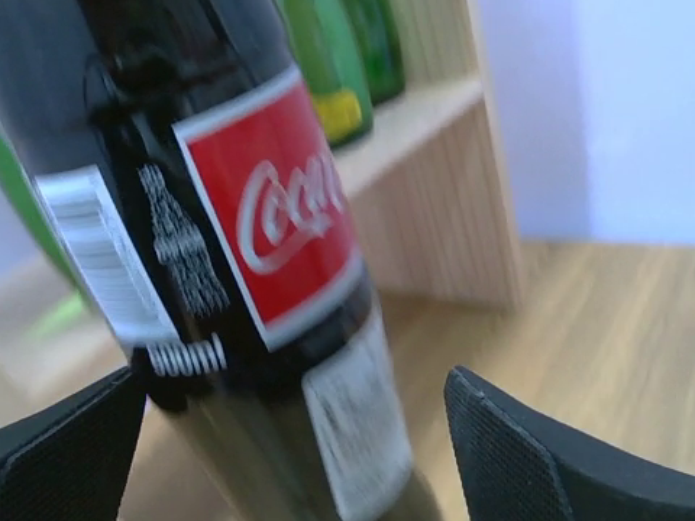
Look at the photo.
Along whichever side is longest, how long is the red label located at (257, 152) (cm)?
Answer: My estimate is 4.4 centimeters.
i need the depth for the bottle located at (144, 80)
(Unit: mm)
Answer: 94 millimeters.
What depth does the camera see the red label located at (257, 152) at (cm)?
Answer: 10.3 centimeters.
